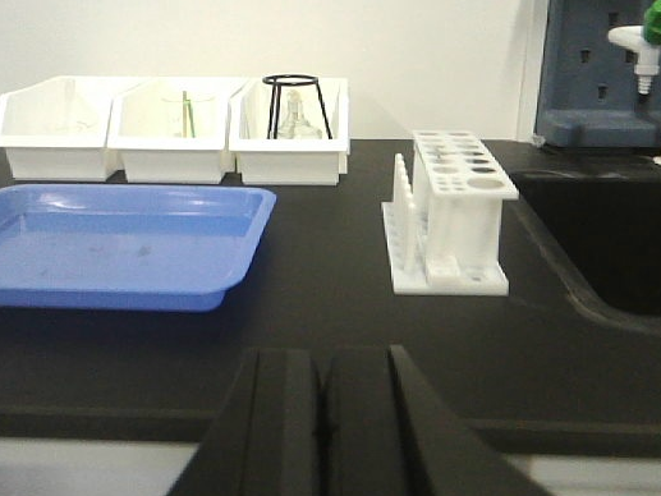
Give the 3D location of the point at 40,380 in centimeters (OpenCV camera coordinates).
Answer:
(-20.0, 9.1, 44.4)

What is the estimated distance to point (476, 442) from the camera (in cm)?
8.9

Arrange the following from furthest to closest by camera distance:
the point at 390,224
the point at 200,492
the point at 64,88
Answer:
the point at 64,88 → the point at 390,224 → the point at 200,492

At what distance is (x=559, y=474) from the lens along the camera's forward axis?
16.90 inches

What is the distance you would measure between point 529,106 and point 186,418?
83.9 cm

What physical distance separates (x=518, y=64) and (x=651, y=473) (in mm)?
762

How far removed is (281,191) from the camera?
2.693 ft

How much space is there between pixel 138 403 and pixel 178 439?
0.035 meters

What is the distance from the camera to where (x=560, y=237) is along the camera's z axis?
3.011 feet

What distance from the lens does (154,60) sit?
1.060 metres

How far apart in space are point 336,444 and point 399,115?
102.4 centimetres

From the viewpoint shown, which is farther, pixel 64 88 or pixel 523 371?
pixel 64 88

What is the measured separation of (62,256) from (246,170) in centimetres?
28.3

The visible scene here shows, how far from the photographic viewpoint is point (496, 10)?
3.305 ft

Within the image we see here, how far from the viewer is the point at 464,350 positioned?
0.477 m

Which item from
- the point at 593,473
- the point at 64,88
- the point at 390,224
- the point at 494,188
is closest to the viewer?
the point at 593,473

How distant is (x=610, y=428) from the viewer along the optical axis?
402 mm

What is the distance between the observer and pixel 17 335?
0.498 meters

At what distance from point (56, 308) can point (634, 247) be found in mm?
764

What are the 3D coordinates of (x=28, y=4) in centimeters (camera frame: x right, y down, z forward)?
(-49.4, -40.0, 103.4)

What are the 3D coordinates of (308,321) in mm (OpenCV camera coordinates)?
(-18, 59, 516)

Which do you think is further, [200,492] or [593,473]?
[593,473]

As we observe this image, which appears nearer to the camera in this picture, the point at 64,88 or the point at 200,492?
the point at 200,492
